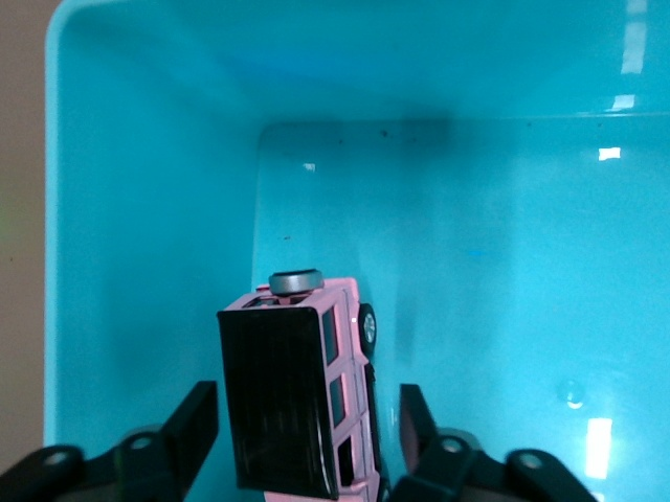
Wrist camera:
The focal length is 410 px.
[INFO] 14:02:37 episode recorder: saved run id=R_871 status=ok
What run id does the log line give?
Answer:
The run id in the log line is R_871.
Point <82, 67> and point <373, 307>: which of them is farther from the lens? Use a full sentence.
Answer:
Between point <82, 67> and point <373, 307>, the more distant from the lens is point <373, 307>.
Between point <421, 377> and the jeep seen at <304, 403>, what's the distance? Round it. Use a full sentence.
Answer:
Measured point to point, point <421, 377> and the jeep seen at <304, 403> are 6 centimeters apart.
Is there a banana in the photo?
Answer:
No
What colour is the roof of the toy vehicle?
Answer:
Black
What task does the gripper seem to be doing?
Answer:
Picking up a toy vehicle
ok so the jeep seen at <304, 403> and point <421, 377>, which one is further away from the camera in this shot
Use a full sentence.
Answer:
Between point <421, 377> and the jeep seen at <304, 403>, the one that lies farther from the camera is point <421, 377>.
